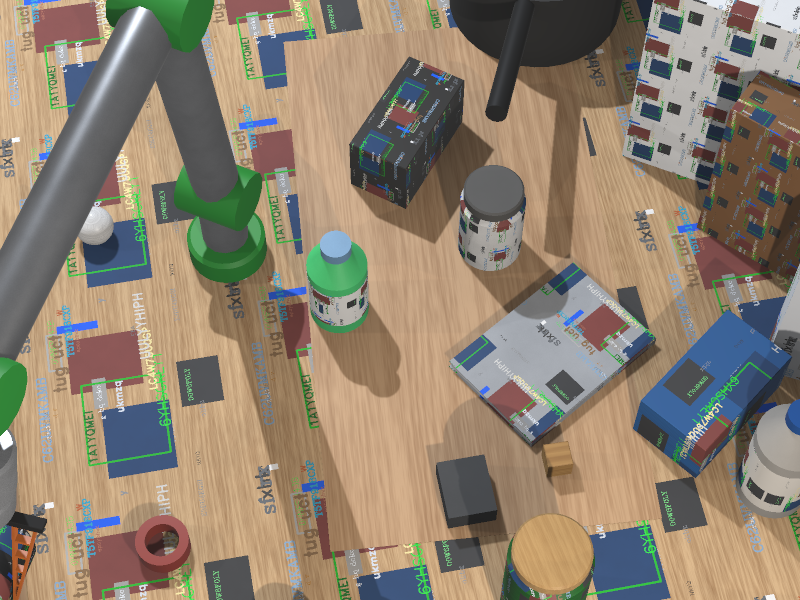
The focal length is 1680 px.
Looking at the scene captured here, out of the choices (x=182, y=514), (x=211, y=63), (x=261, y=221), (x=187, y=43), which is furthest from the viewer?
(x=211, y=63)

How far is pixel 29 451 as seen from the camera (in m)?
1.619

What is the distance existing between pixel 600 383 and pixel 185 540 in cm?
42.9

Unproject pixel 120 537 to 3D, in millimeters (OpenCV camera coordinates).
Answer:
(-263, 223, 1575)

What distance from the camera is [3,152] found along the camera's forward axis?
5.884 ft

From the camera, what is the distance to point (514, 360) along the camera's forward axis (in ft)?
5.432

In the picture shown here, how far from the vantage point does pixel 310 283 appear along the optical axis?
1627mm

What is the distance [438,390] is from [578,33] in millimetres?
438

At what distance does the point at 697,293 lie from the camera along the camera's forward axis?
1708mm

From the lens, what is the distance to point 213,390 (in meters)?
1.652

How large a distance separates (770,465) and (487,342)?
12.34 inches

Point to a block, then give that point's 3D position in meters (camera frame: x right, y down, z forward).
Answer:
(557,459), at (0.149, 0.151, 1.589)

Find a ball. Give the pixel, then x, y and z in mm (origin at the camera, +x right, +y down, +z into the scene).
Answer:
(97, 227), at (-308, -74, 1705)

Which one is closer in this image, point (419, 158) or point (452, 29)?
point (419, 158)

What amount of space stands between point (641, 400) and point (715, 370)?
3.11 inches

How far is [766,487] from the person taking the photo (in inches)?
60.48

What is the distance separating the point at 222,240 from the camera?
1669 mm

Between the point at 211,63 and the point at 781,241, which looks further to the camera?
the point at 211,63

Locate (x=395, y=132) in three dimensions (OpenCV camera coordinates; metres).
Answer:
(-0.005, -0.171, 1.715)
